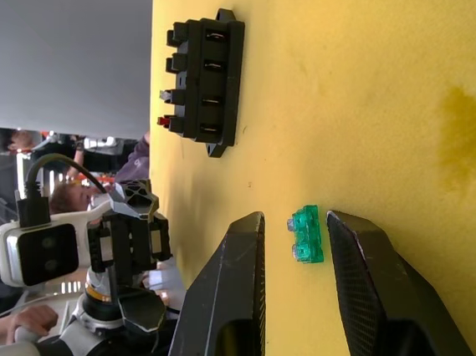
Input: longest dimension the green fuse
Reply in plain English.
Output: Roughly 1.8 centimeters at its longest.
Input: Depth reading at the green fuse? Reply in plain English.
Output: It's 10.8 centimeters away.
